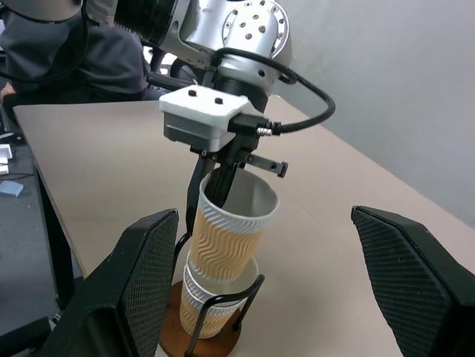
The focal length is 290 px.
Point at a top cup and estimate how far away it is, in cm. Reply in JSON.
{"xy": [228, 232], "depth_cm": 21.9}
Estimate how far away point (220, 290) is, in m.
0.259
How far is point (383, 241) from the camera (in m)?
0.083
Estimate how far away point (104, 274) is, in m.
0.064
